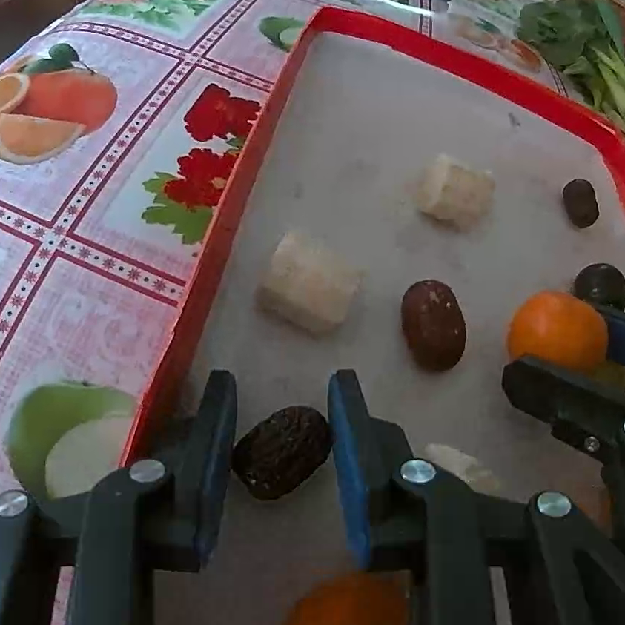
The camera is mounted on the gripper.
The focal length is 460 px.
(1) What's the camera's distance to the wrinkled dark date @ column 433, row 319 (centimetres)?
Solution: 13.2 centimetres
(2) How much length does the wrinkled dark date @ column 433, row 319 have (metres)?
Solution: 0.029 metres
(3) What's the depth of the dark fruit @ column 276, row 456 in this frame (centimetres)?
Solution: 10.4 centimetres
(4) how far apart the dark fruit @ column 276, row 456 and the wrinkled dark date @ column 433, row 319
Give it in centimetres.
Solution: 6.3 centimetres
